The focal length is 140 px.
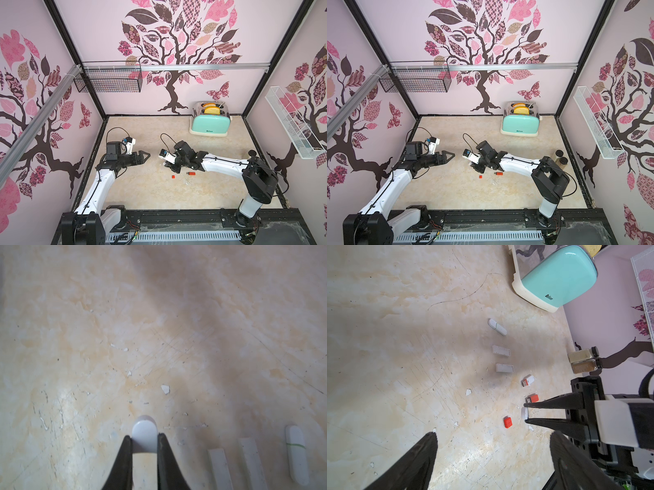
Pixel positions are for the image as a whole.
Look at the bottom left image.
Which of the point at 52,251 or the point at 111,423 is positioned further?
the point at 52,251

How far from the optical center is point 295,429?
0.696 ft

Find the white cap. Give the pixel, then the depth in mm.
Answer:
(144, 426), 90 mm

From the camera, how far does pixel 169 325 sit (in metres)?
0.234

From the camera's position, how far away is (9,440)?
0.154 meters

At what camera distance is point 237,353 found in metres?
0.238

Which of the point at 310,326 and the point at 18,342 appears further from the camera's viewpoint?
the point at 310,326

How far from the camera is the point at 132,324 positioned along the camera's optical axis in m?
0.224

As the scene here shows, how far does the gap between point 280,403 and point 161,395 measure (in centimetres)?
16.6

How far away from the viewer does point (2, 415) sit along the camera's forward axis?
15.8 centimetres

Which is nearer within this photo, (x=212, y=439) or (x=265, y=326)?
(x=212, y=439)

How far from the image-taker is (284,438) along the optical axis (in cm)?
21.3

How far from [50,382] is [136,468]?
6.20 inches

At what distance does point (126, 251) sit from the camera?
0.265 metres

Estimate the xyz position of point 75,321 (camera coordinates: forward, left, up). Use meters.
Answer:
(0.210, 0.143, 0.070)

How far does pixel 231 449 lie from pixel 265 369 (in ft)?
0.400

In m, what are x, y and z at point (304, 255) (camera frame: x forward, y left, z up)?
(0.325, -0.281, 0.212)

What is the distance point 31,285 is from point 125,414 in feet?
0.881
